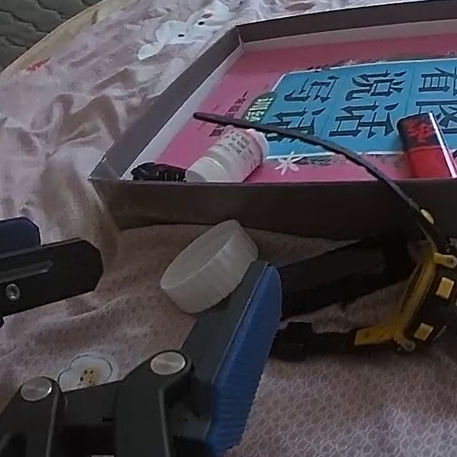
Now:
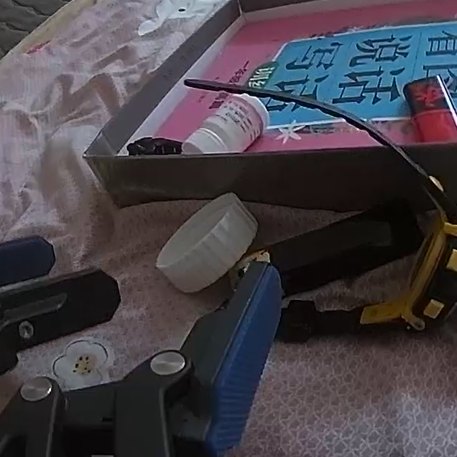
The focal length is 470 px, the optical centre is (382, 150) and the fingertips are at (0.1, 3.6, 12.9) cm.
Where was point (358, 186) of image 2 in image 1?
[353, 217]
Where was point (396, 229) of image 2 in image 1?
[389, 257]
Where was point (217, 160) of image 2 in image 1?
[218, 188]
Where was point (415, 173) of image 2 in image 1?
[407, 206]
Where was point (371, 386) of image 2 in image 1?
[364, 402]
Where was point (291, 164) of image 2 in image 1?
[289, 194]
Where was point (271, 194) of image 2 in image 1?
[270, 222]
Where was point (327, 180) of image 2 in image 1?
[324, 210]
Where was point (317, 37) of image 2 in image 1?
[314, 69]
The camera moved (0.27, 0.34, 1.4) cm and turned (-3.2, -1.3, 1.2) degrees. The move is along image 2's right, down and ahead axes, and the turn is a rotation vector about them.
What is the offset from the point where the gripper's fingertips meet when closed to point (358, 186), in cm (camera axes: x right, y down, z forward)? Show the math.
In image 1: (353, 217)
Lens distortion: small
With the camera's turn undone = (353, 217) rotated by (3.2, 1.3, -1.2) degrees = (365, 191)
Shift in x = 365 - 358 = 7 px, too small to triangulate
Depth: about 19.8 cm
Right of the camera = (x - centre x) * depth / focal length = (358 - 382) * 19.8 / 470 = -1.0 cm
Down from the camera = (y - centre y) * depth / focal length = (186 - 150) * 19.8 / 470 = 1.5 cm
From the fingertips = (right, down, depth) - fingertips = (-1.0, 1.5, 19.8) - (0.1, 3.6, 12.9) = (-1.1, -2.1, 6.9) cm
If I closed now, would that point be between the fingertips? no
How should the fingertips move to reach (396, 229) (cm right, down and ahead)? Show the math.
In image 1: (389, 257)
Lens distortion: small
With the camera's turn undone = (389, 257) rotated by (3.2, 1.3, -1.2) degrees = (401, 229)
Shift in x = 401 - 396 = 5 px, too small to triangulate
Depth: about 18.9 cm
Right of the camera = (x - centre x) * depth / focal length = (396 - 382) * 18.9 / 470 = 0.6 cm
Down from the camera = (y - centre y) * depth / focal length = (229 - 150) * 18.9 / 470 = 3.2 cm
From the fingertips = (right, down, depth) - fingertips = (0.6, 3.2, 18.9) - (0.1, 3.6, 12.9) = (0.5, -0.4, 6.0) cm
If I closed now, would that point be between the fingertips? no
